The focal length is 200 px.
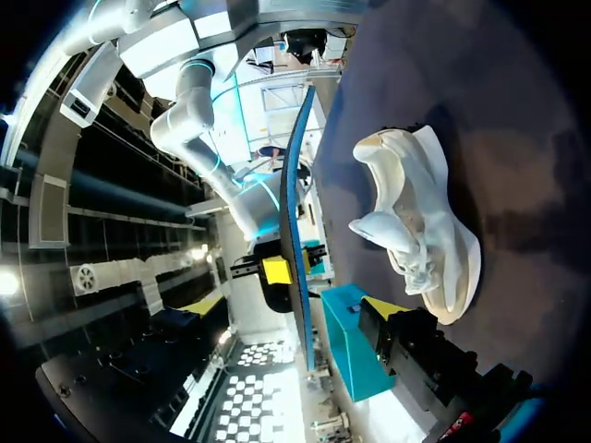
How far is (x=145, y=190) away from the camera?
424.7 cm

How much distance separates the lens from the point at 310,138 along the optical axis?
3415mm

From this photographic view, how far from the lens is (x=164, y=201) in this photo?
5119 millimetres

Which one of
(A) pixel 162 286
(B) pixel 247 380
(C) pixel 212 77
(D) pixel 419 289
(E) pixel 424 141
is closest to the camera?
(D) pixel 419 289

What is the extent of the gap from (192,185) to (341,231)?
7554 mm

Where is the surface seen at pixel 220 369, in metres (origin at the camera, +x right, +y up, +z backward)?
(-2.935, -5.707, -5.805)

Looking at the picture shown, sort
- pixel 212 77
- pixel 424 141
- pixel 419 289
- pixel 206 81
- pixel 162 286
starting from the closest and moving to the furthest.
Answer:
pixel 419 289
pixel 424 141
pixel 206 81
pixel 212 77
pixel 162 286

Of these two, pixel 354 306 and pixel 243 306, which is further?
pixel 243 306

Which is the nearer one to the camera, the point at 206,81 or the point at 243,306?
the point at 206,81

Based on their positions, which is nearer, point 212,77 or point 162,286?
point 212,77

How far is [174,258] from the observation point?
17.771 ft

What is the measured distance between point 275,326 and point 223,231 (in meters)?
4.246

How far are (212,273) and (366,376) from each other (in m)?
7.806

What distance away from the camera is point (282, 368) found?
5.876 m

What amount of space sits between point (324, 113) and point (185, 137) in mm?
2869

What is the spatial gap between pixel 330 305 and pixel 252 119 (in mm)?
3477

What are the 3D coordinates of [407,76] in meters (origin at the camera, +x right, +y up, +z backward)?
(0.180, 0.238, -0.200)

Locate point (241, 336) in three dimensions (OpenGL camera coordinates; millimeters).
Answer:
(-2173, -4557, -6944)

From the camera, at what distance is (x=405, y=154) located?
0.196m

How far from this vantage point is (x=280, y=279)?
18.3 centimetres

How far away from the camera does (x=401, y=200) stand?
18.4cm

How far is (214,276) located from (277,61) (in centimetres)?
737.9

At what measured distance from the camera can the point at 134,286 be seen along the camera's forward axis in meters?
3.479
